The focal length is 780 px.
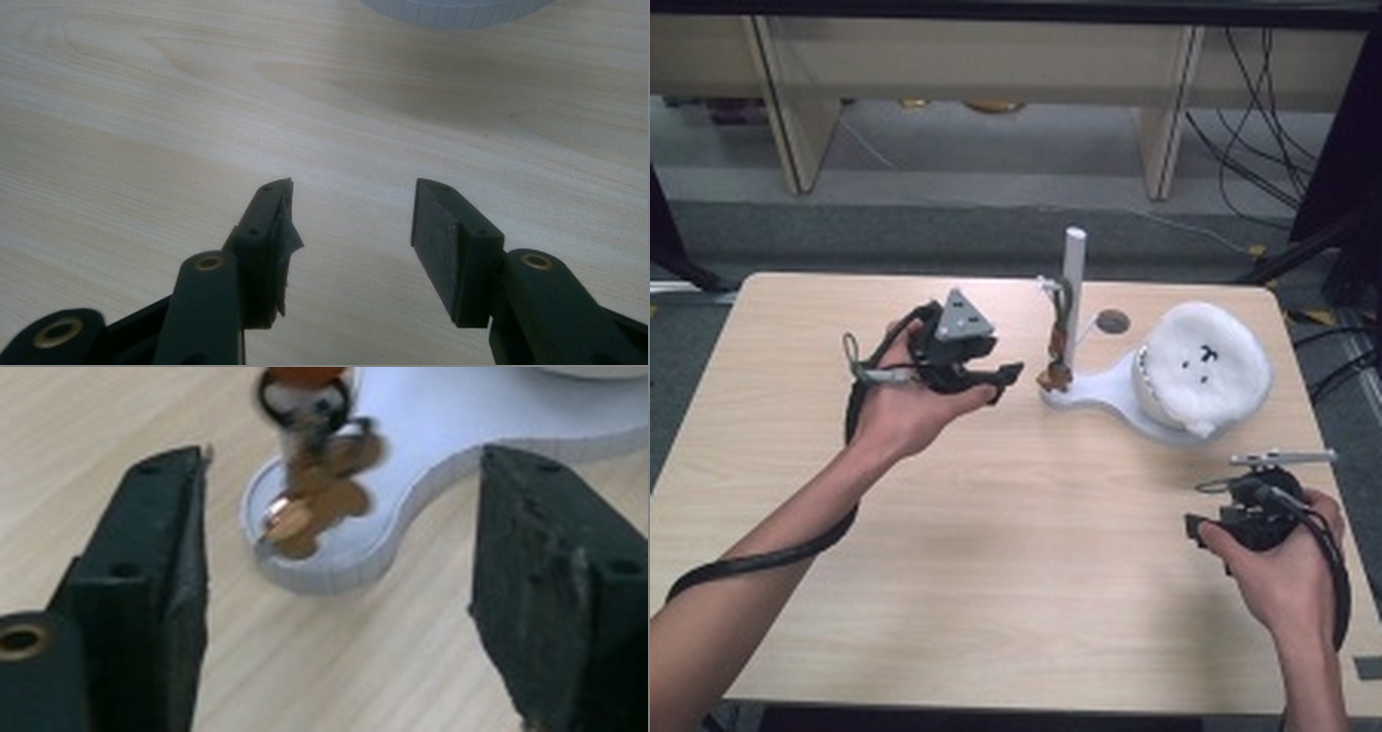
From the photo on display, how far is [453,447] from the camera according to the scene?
290mm

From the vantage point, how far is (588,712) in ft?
0.26

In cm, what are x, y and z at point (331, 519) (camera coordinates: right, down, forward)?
(0.2, -1.0, 24.9)

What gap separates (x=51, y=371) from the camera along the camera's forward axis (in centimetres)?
35.5

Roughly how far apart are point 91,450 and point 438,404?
0.483 ft

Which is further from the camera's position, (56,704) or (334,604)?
(334,604)

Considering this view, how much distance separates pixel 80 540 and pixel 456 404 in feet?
0.51

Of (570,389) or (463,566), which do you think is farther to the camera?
(570,389)

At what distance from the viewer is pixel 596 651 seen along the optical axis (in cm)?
7.7

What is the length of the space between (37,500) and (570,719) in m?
0.28

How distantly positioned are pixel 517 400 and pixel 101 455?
172 millimetres

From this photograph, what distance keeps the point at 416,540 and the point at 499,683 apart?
2.32 inches

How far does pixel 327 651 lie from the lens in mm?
267

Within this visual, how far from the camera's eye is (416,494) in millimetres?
286

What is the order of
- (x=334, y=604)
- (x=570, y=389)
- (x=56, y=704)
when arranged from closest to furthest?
(x=56, y=704) → (x=334, y=604) → (x=570, y=389)

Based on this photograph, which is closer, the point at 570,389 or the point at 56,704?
the point at 56,704

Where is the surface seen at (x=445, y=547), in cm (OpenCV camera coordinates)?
(4.3, -0.1, 28.5)

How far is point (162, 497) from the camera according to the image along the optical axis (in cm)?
8.8

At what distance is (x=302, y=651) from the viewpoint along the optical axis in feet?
0.88

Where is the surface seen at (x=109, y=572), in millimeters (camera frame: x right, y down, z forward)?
(-20, 2, 73)

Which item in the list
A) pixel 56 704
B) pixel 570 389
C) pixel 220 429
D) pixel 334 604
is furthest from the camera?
pixel 220 429

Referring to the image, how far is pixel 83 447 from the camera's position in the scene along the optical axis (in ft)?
1.07

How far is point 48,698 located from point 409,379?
0.27 m
